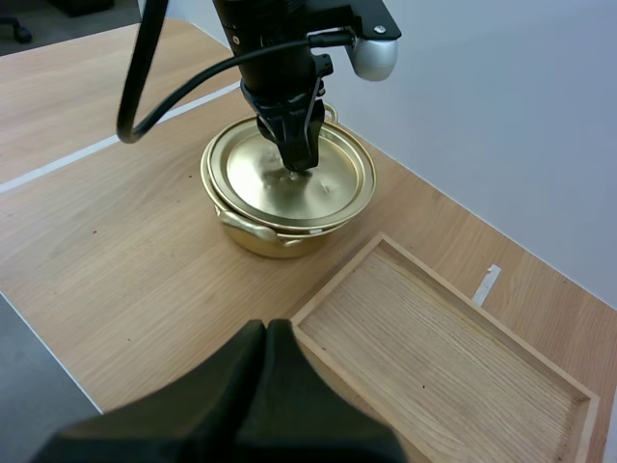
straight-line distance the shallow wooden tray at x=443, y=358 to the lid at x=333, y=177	0.209 m.
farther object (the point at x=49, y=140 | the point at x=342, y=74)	The point at x=342, y=74.
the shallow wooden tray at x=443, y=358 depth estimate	0.358 m.
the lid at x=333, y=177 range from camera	0.387 m.
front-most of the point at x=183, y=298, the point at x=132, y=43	The point at x=183, y=298.
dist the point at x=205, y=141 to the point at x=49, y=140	0.178 m.
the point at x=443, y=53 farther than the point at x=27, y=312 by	0.097 m.
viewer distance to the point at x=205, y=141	0.486 m.
